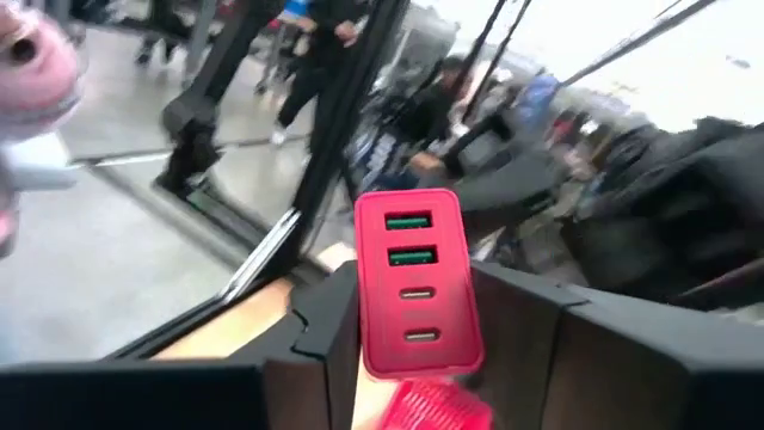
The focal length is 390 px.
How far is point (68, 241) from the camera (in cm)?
152.7
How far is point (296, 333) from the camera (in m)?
0.064
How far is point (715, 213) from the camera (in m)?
0.142
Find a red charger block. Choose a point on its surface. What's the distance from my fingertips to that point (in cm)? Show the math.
Where the fingertips would meet: pixel (418, 279), depth: about 10.9 cm
Red charger block: pixel (420, 324), depth: about 8.8 cm
Ahead = object depth - fingertip depth = 8.8 - 10.9 = -2.1 cm
Right of the fingertips: about -0.1 cm
Down from the fingertips: about 0.7 cm
Total distance = sqrt(ahead^2 + right^2 + down^2) = sqrt((-2.1)^2 + (-0.1)^2 + 0.7^2) = 2.2 cm
